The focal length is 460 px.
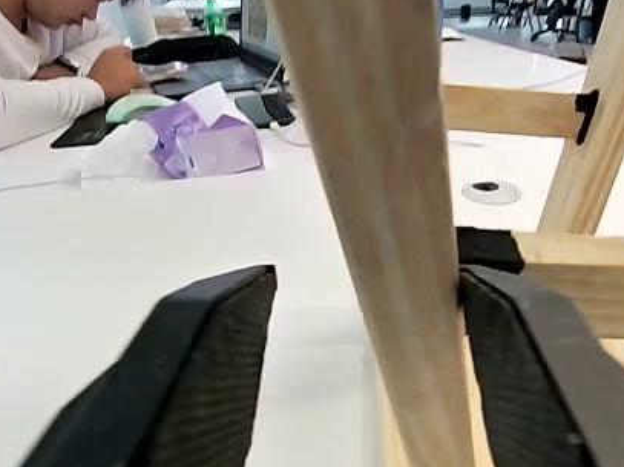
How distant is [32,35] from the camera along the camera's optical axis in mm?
957

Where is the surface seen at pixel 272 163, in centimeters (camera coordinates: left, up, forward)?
(4.1, 7.5, 50.5)

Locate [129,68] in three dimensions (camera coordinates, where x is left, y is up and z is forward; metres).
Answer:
(0.329, 0.302, 0.900)

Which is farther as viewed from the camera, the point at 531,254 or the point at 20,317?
the point at 20,317

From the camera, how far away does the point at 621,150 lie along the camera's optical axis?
22.2cm

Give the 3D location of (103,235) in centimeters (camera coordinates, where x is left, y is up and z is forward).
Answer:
(16.6, -0.2, 39.3)

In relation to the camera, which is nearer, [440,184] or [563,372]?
[563,372]

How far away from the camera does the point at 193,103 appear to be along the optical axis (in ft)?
1.727

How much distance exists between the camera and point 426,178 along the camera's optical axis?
0.247 feet

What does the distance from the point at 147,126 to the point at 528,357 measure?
56.2 cm

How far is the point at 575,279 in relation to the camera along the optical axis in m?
0.095

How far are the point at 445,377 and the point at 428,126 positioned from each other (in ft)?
0.206

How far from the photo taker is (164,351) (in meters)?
0.065

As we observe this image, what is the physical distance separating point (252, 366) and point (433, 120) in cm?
5.4

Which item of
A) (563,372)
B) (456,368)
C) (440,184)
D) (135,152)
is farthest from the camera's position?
(135,152)

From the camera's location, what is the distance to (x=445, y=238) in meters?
0.083

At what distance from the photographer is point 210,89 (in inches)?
20.69

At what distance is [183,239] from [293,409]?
0.645ft

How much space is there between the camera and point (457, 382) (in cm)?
10.7

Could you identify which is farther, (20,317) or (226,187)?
(226,187)

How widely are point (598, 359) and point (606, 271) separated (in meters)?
0.046

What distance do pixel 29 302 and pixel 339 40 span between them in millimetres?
325

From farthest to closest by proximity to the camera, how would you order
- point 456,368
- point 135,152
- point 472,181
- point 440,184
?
point 135,152, point 472,181, point 456,368, point 440,184
